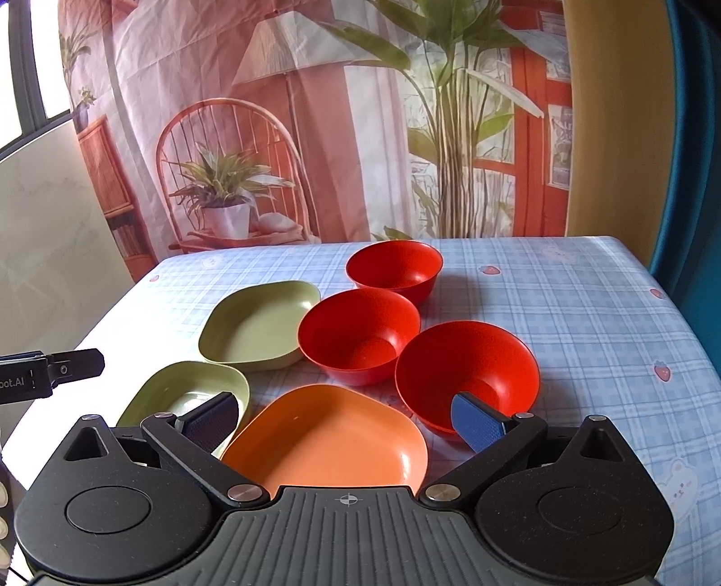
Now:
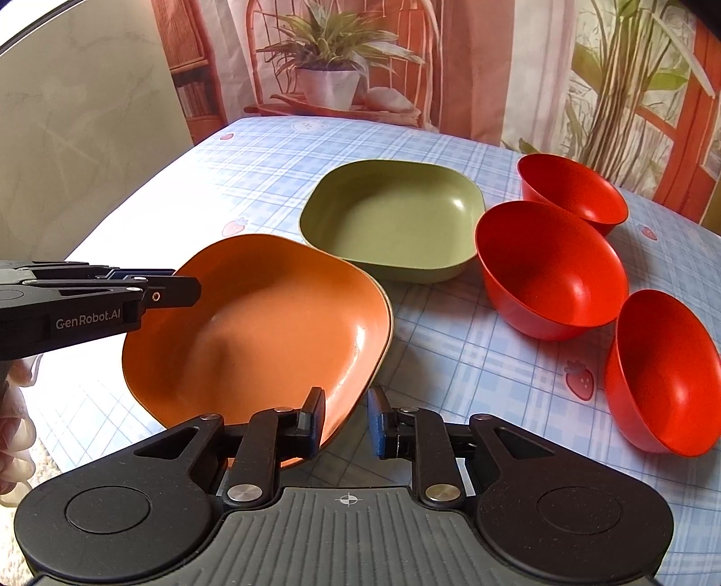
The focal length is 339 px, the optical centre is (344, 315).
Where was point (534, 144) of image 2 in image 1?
[397, 227]
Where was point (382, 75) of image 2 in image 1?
[266, 203]
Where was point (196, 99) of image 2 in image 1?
[129, 240]
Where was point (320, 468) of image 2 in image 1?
hidden
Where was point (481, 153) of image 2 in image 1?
[341, 254]
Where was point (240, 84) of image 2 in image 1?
[162, 226]
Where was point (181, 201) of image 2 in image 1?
[126, 336]
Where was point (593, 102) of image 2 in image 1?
[434, 173]
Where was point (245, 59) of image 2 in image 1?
[162, 202]
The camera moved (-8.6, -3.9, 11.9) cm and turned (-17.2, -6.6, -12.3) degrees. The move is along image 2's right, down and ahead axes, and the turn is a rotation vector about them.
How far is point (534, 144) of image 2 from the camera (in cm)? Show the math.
Match in image 1: (397, 227)
Lens distortion: too large to triangulate
Depth by eye ≈ 45.0 cm
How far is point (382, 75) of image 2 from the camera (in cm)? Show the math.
Match in image 1: (266, 203)
Lens distortion: too large to triangulate
Depth by eye ≈ 49.2 cm
